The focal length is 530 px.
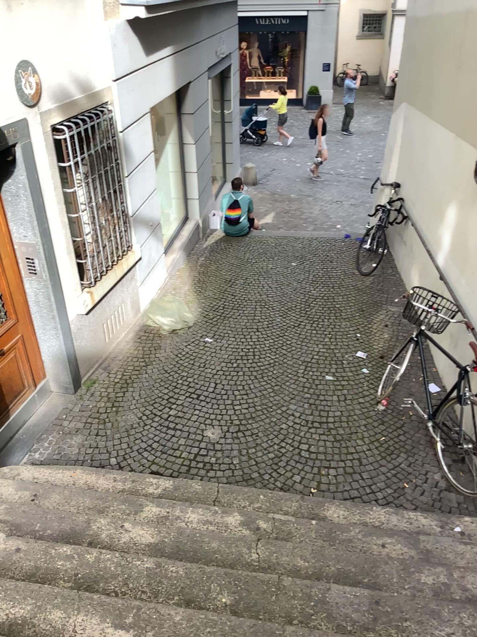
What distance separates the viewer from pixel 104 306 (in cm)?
492

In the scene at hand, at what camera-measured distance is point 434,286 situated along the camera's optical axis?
4.97 metres

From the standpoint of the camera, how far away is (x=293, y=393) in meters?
4.73

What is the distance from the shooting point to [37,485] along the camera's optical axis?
3.42m

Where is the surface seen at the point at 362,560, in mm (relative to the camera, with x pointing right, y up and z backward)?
(648, -1282, -2723)

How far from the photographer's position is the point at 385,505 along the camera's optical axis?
3.54 metres

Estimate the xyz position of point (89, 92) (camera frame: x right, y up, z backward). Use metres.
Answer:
(-1.21, 1.80, -4.32)

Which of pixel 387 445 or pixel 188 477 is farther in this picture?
pixel 387 445

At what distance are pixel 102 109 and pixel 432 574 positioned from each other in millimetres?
4177

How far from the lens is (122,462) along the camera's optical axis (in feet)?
13.0

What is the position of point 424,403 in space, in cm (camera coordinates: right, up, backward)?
(147, -72, -412)

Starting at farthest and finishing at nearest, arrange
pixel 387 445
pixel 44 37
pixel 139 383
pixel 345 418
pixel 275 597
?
1. pixel 139 383
2. pixel 345 418
3. pixel 387 445
4. pixel 44 37
5. pixel 275 597

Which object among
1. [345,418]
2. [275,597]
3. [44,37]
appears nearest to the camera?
[275,597]

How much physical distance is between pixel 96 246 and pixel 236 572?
9.99 feet

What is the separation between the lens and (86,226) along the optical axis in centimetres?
443

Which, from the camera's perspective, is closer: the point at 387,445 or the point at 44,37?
the point at 44,37

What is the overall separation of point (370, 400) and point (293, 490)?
1344 mm

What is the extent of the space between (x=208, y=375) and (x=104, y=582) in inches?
104

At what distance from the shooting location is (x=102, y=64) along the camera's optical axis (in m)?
4.53

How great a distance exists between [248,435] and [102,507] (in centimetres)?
145

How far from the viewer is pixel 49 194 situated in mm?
3889

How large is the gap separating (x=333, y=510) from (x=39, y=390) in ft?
8.71
